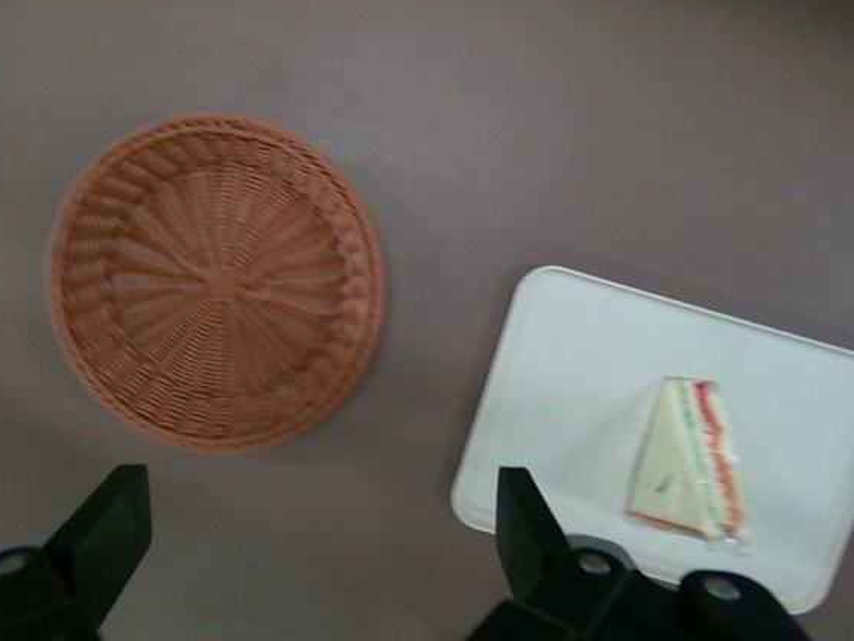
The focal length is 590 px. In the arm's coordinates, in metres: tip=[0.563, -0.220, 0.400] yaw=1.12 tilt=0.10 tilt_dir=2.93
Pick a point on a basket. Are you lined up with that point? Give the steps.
Basket: at (218, 269)
Spot straight below the gripper: (365, 317)
Offset right in the image ≈ -0.136 m
Offset up in the image ≈ 0.041 m
Image right, in the arm's axes = (cos(yaw), sin(yaw)) = (cos(1.12), sin(1.12)) = (0.436, 0.900)
Image up, in the arm's axes = (-sin(yaw), cos(yaw)) = (-0.900, 0.436)
Move = offset right × image right + offset up × image up = -0.136 × (0.436, 0.900) + 0.041 × (-0.900, 0.436) = (-0.096, -0.105) m
Target = tip + move = (0.563, -0.220) + (-0.096, -0.105) = (0.467, -0.325) m
Length of the move = √((-0.096)² + (-0.105)²) = 0.142 m
Lined up (within 0.02 m)? 0.142 ≥ 0.02, so no
